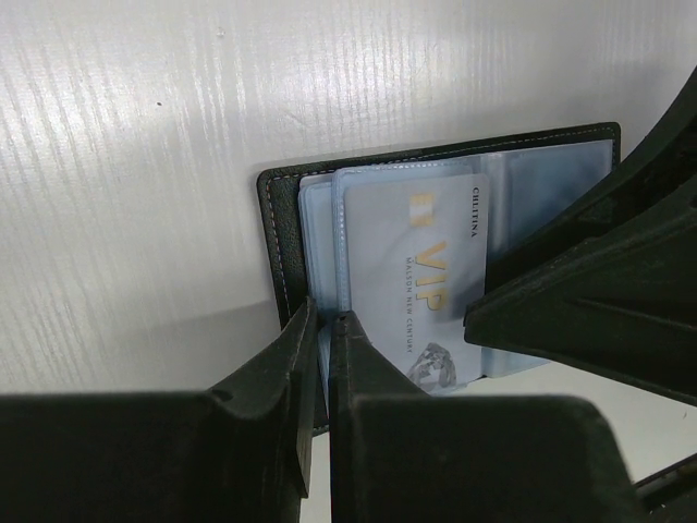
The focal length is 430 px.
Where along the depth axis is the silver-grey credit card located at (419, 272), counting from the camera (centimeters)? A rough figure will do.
Roughly 15 centimeters.
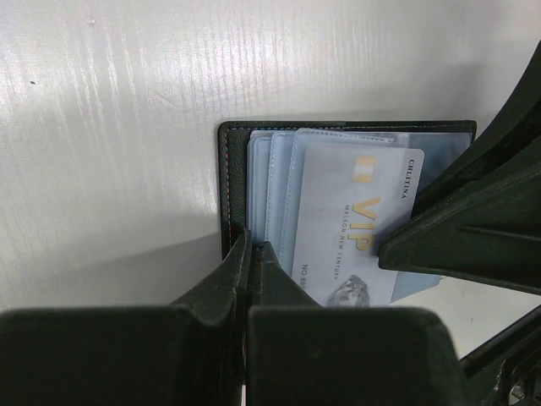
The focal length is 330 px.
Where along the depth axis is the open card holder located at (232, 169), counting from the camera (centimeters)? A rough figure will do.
Roughly 14 centimeters.
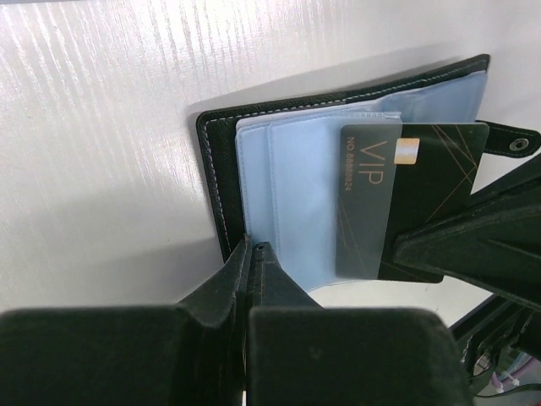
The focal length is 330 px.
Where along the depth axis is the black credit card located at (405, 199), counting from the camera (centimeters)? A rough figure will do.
Roughly 14 centimeters.
